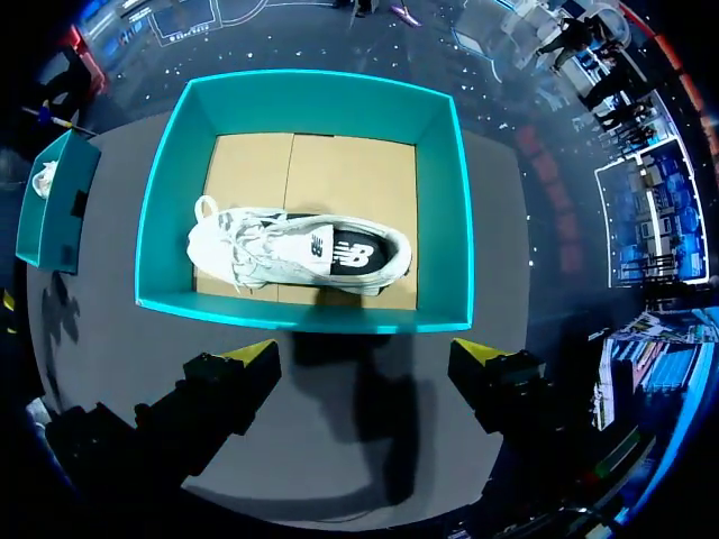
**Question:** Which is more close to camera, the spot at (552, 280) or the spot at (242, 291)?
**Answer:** the spot at (242, 291)

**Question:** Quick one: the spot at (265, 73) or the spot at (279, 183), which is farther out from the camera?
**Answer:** the spot at (279, 183)

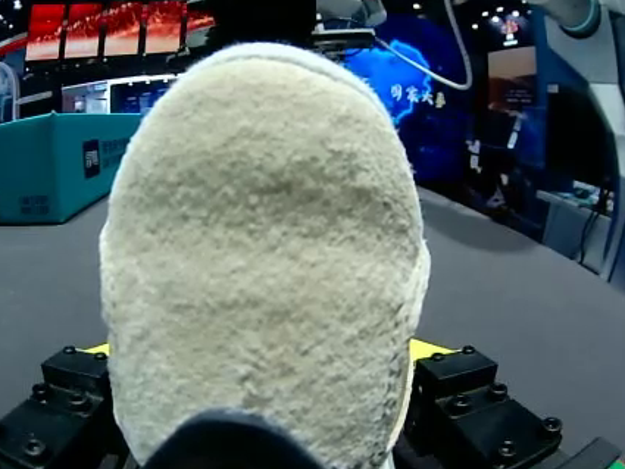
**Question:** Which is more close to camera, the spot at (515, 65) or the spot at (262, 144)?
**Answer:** the spot at (262, 144)

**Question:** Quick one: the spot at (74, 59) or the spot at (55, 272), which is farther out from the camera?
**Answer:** the spot at (74, 59)

